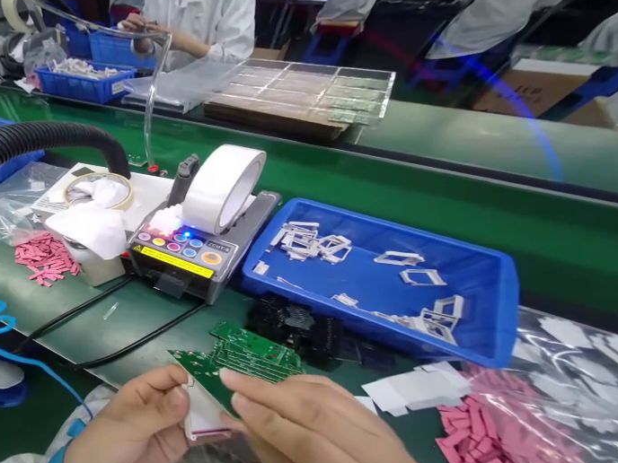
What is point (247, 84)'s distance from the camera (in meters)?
0.795

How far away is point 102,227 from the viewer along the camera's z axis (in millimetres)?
234

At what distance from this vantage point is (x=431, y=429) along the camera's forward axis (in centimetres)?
35.9

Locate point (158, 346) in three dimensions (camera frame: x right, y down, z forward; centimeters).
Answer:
(-15.1, 17.9, 28.6)

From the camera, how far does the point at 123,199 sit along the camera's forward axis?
28.0 cm

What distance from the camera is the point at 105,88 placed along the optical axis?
620 mm

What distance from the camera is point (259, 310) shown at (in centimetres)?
35.4

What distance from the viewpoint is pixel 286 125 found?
2.352ft

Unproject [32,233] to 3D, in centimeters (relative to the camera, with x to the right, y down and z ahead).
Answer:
(-37.2, -0.3, 29.1)

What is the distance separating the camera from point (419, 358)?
1.345ft

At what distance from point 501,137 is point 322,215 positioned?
0.609m

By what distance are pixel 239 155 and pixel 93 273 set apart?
0.236 m

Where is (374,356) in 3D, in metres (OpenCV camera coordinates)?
(0.068, 0.189, 0.392)

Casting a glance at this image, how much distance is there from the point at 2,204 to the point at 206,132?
23.66 inches

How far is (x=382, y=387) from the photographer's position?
36.3cm
